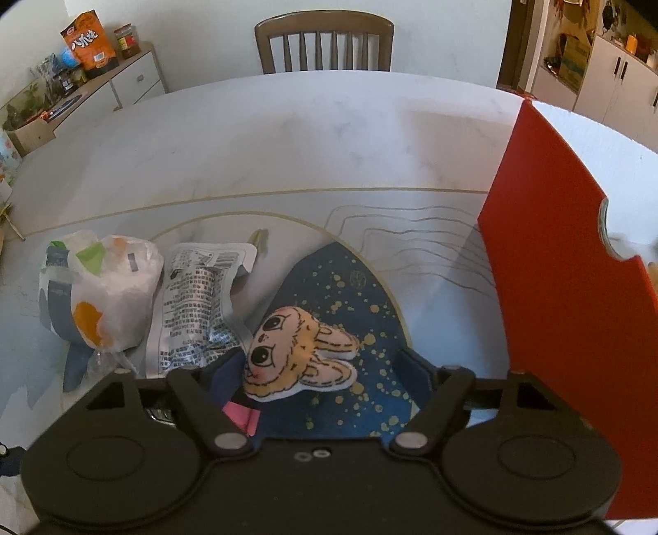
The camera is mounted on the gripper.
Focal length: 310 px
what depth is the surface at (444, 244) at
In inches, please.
8.1
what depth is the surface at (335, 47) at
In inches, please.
32.4
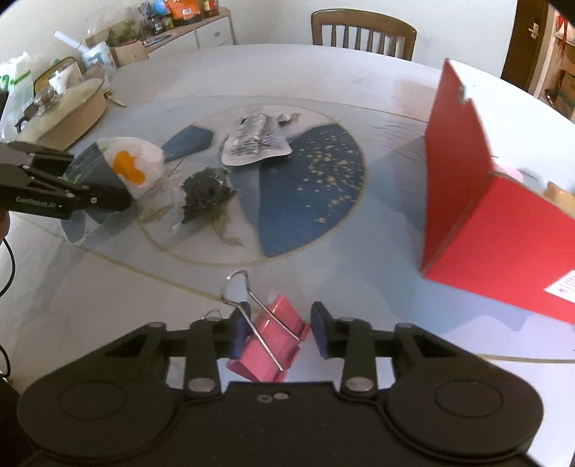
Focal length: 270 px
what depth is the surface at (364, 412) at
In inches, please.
1.9
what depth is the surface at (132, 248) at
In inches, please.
8.7
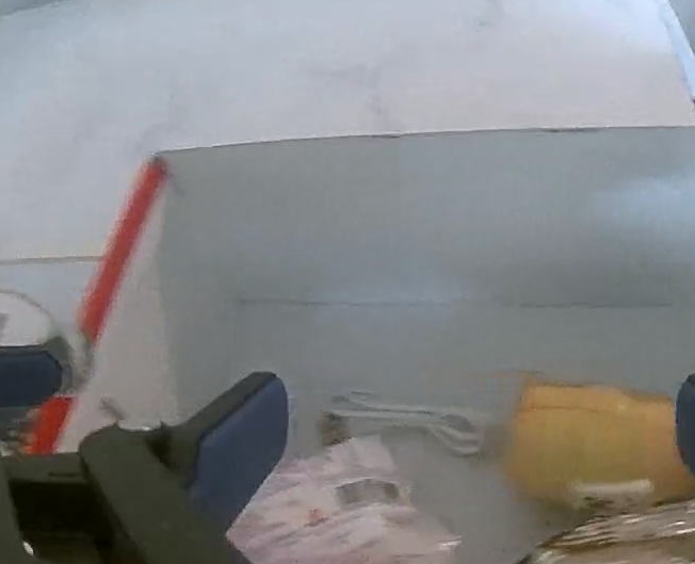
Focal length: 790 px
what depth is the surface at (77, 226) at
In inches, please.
19.3
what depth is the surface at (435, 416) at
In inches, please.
13.3
